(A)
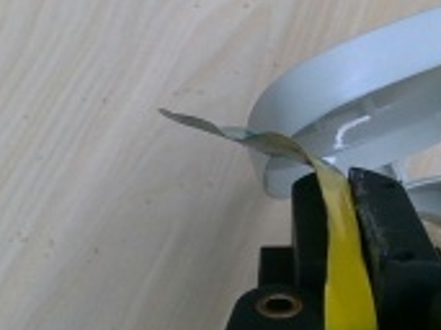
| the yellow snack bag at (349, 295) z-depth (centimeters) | 8.3 |
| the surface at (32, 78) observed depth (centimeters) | 29.7 |
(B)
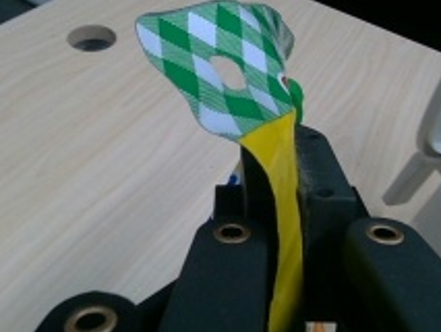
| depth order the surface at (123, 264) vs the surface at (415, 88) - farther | surface at (415, 88) |
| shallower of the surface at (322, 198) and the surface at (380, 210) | surface at (322, 198) |
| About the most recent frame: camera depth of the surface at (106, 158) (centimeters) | 36.2 |
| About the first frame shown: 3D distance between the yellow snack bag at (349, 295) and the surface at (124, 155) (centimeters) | 21.5 |
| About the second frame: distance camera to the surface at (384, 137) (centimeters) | 41.4 |
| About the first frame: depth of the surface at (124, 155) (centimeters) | 28.6 |
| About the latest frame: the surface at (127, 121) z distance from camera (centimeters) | 39.1 |
